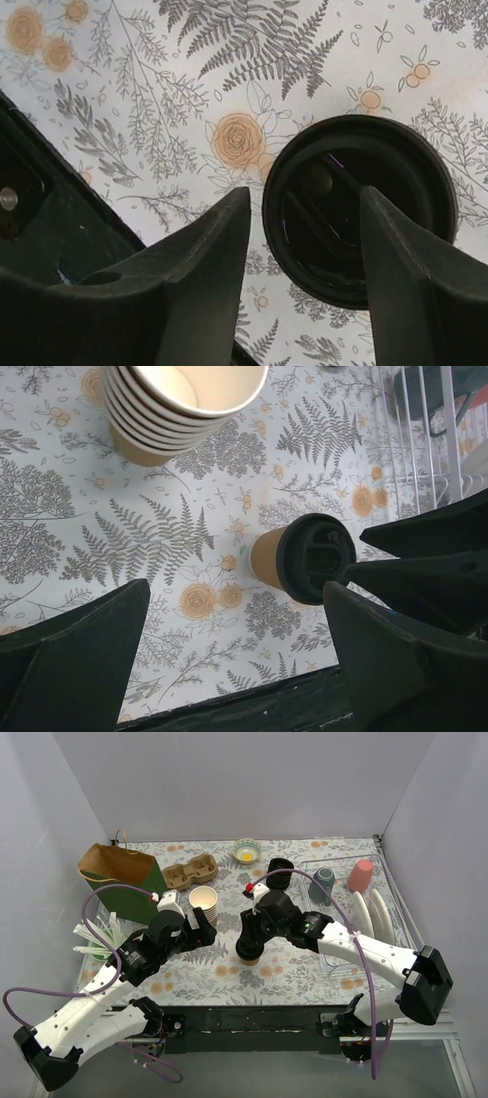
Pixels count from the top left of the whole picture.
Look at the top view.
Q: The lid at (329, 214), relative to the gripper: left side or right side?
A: right
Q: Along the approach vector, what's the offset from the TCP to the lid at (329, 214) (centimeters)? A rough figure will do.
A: 2 cm
